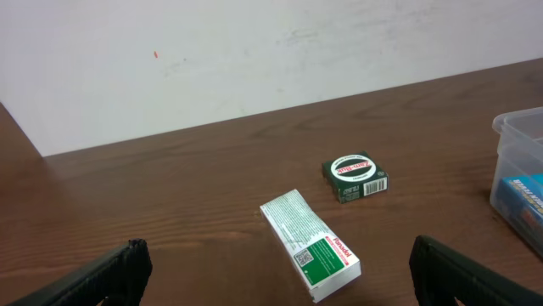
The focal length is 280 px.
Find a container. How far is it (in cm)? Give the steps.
Location: (517, 185)
Edge pixels: (516, 111), (516, 229)
Apparent size = 229 - 111 = 118 px
Actual size: about 11.1 cm
Distance from the camera = focal length * actual size / apparent size = 280 * 11.1 / 118 = 26.3 cm
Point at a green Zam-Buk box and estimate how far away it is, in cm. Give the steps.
Location: (357, 178)
Edge pixels: (330, 184), (380, 168)
Apparent size = sqrt((380 - 330)^2 + (184 - 168)^2) = 52 px
Actual size: about 6.4 cm
Distance from the camera = focal length * actual size / apparent size = 280 * 6.4 / 52 = 34.5 cm
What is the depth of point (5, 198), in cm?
51.4
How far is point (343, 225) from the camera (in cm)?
30.9
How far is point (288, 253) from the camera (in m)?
0.26
